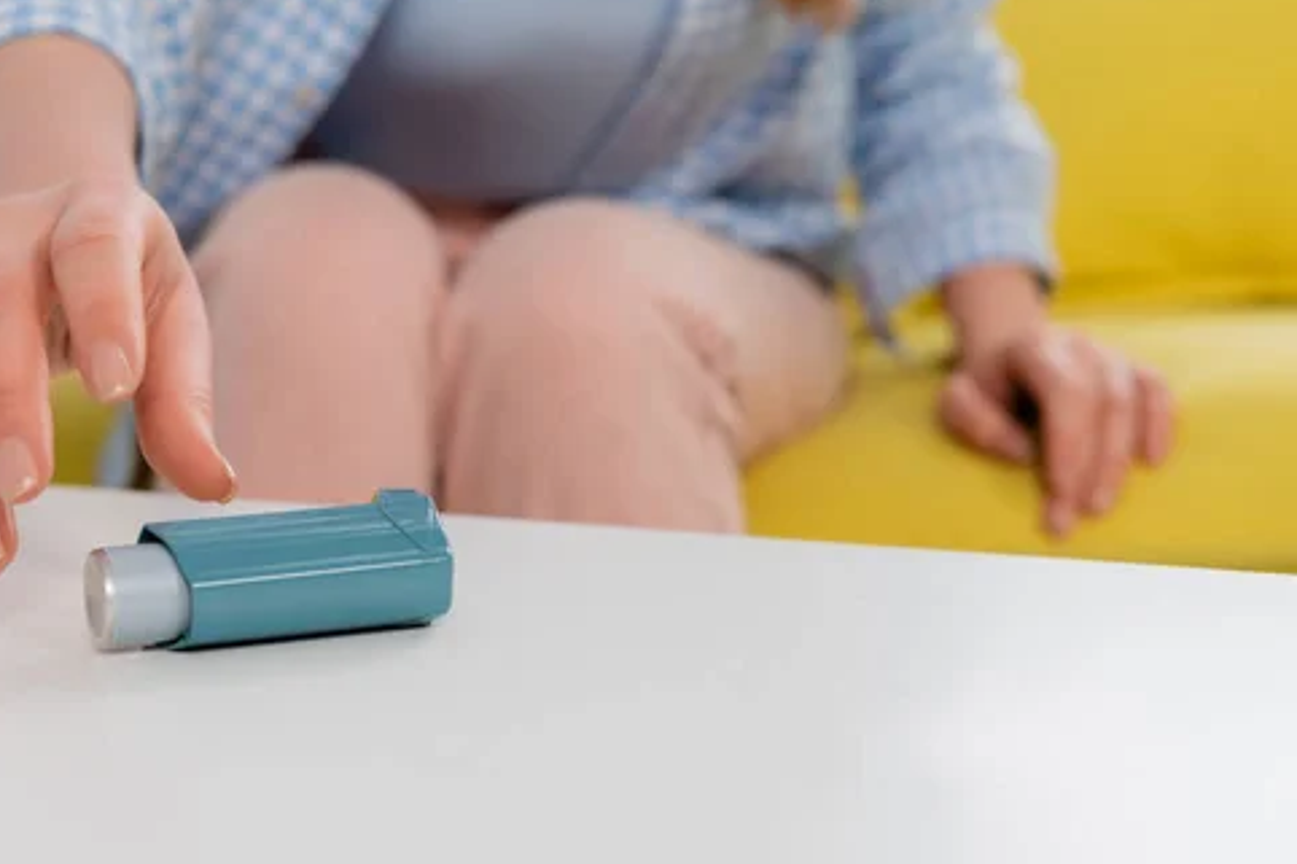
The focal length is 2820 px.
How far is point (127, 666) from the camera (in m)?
0.669
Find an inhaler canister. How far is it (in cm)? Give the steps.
Location: (273, 577)
Edge pixels: (87, 598), (450, 553)
Apparent size = sqrt((450 - 87)**2 + (598 - 553)**2) = 366 px
Physical size ~ 8.8 cm
Distance = focal length * physical size / apparent size = 2820 * 8.8 / 366 = 67.8 cm
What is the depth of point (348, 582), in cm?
68.2
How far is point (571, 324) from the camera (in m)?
0.978
